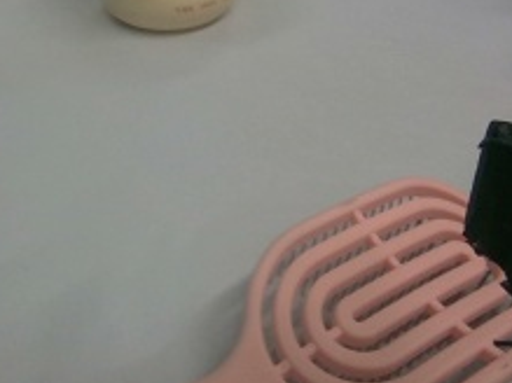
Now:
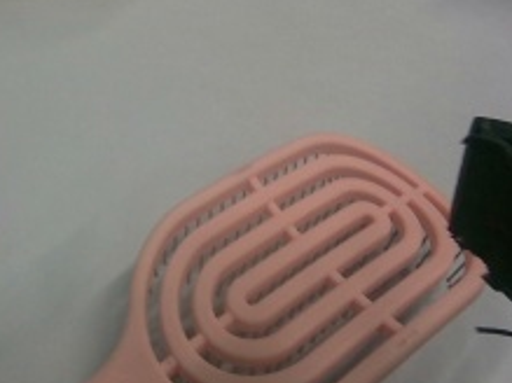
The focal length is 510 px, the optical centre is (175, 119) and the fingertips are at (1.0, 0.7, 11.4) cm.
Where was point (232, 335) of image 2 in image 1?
[341, 346]
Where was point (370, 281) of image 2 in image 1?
[470, 311]
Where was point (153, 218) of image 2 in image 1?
[264, 238]
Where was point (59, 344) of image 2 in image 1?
[171, 346]
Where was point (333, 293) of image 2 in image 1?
[434, 318]
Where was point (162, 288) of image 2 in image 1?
[276, 300]
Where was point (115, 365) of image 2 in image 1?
[233, 364]
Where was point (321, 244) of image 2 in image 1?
[420, 274]
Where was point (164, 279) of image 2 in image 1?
[278, 291]
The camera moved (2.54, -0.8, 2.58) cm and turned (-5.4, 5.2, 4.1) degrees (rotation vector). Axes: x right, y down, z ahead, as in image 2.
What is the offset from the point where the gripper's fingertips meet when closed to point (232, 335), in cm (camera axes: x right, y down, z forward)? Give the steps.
Same point in image 1: (341, 346)
Lens distortion: small
With the camera's turn undone = (341, 346) rotated by (5.4, -5.2, -4.1) degrees = (299, 276)
Disparity in x = 299 - 232 = 67 px
Pixels from centre = 299 - 175 = 124 px
Depth = (focal length * move right - pixels from centre * move ahead) / disparity = (510 * 2.54 - 124 * 2.58) / 67 = (1295.4 - 319.92) / 67 = 975.48 / 67 = 14.6 cm
Right of the camera = (x - centre x) * depth / focal length = (232 - 175) * 14.6 / 510 = 1.6 cm
Down from the camera = (y - centre y) * depth / focal length = (335 - 119) * 14.6 / 510 = 6.2 cm
From the fingertips = (right, down, depth) - fingertips = (1.6, 6.2, 14.6) - (1.0, 0.7, 11.4) = (0.6, 5.5, 3.2) cm
Would the fingertips close on that exact spot? no
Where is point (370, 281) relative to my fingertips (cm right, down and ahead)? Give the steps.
Same point in image 1: (470, 311)
Lens distortion: small
With the camera's turn undone = (470, 311) rotated by (5.4, -5.2, -4.1) degrees = (414, 232)
Disparity in y = 232 - 281 = -49 px
Pixels from centre = 232 - 119 = 113 px
Depth = (focal length * move down - pixels from centre * move ahead) / disparity = (510 * (-0.8) - 113 * 2.58) / (-49) = (-408 - 291.54) / (-49) = -699.54 / (-49) = 14.3 cm
Right of the camera = (x - centre x) * depth / focal length = (370 - 175) * 14.3 / 510 = 5.5 cm
Down from the camera = (y - centre y) * depth / focal length = (281 - 119) * 14.3 / 510 = 4.5 cm
From the fingertips = (right, down, depth) - fingertips = (5.5, 4.5, 14.3) - (1.0, 0.7, 11.4) = (4.5, 3.8, 2.9) cm
Would the fingertips close on that exact spot? no
